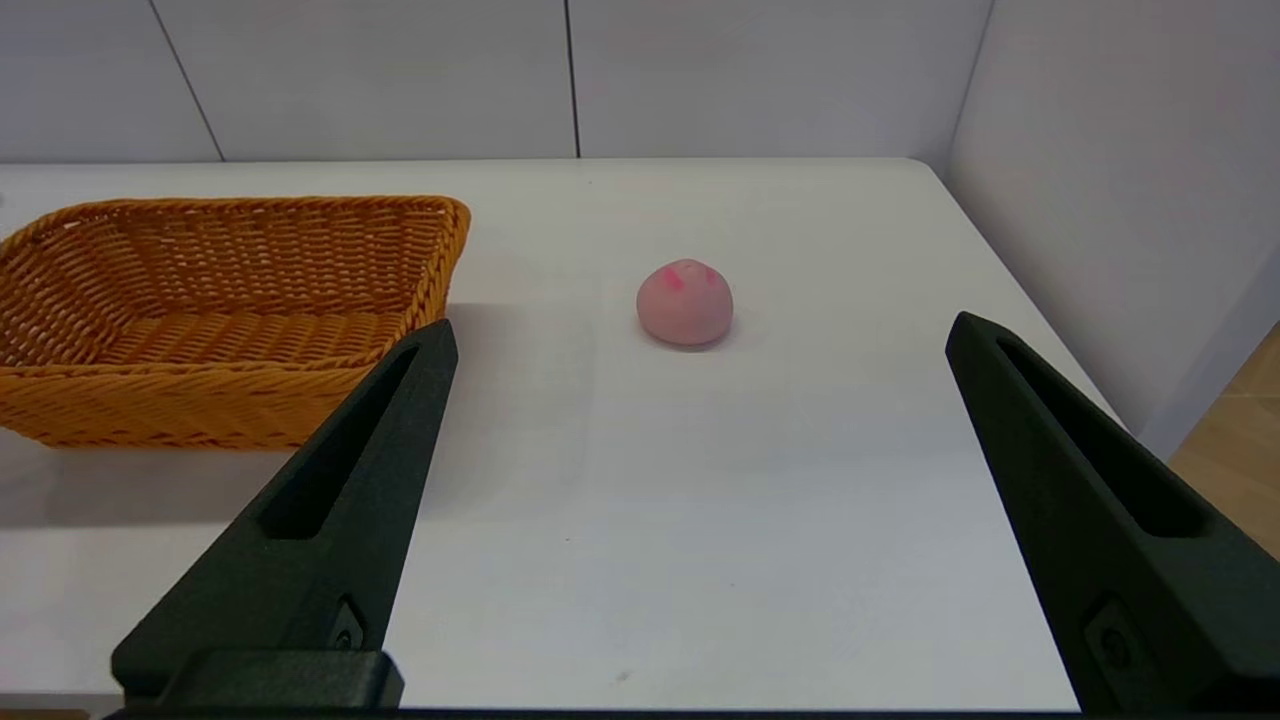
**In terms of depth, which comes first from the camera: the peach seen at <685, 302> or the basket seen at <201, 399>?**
the basket

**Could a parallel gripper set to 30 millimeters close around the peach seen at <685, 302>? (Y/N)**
N

